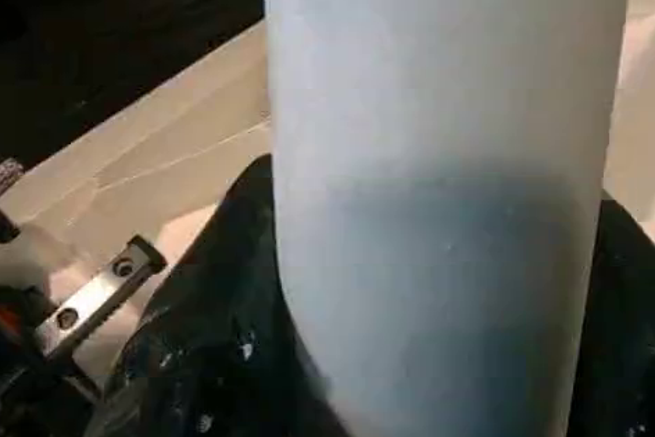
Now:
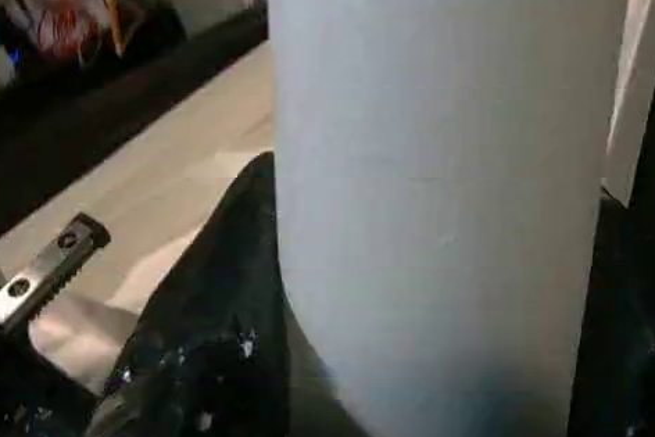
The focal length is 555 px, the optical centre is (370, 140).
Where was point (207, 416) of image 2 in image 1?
on the gripper
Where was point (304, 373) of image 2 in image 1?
moved
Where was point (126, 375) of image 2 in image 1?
on the gripper
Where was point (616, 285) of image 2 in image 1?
on the gripper
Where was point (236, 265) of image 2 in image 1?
on the gripper
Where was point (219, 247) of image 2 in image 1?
on the gripper
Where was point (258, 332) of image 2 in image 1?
on the gripper
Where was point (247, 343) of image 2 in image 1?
on the gripper
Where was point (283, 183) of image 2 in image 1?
on the gripper
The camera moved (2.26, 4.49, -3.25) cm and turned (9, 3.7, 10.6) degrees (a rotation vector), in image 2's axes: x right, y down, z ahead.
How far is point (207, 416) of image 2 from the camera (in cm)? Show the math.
Match in image 1: it moves with the camera, so can't triangulate
Estimated depth ≈ 6.0 cm
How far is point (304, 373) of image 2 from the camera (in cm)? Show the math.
Match in image 1: it moved, so can't triangulate
Estimated depth ≈ 7.5 cm
